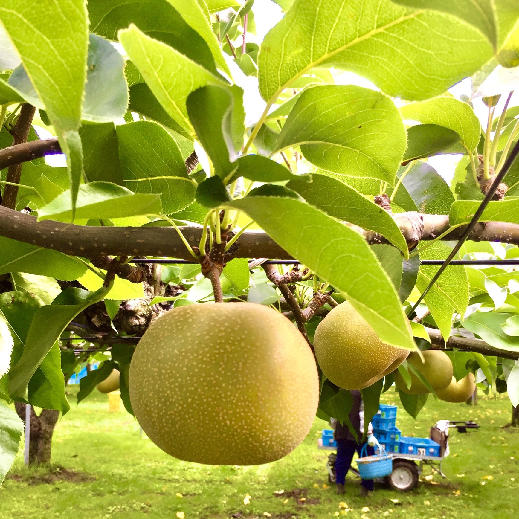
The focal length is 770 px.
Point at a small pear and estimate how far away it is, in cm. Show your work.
Location: (353, 350)
Edge pixels: (319, 323), (385, 375)
Size in pixels = sqrt((385 - 319)**2 + (375 - 323)**2) = 84 px
True size ~ 8.5 cm
Distance from the camera = focal length * true size / size in pixels = 770 * 8.5 / 84 = 77.9 cm
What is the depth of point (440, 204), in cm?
80.6
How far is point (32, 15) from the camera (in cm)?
59.5
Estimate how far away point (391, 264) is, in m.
0.739
